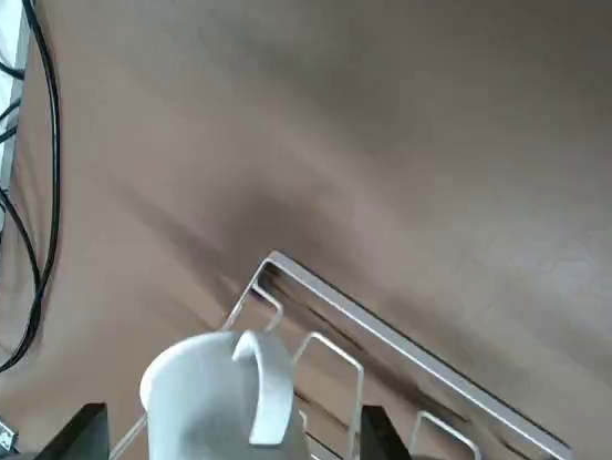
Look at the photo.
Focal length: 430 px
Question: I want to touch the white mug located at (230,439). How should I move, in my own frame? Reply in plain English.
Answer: Estimate: 0.002 m left, 0.007 m down and 0.008 m back.

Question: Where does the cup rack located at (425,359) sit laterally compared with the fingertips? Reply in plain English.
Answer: Approximately 0.110 m right.

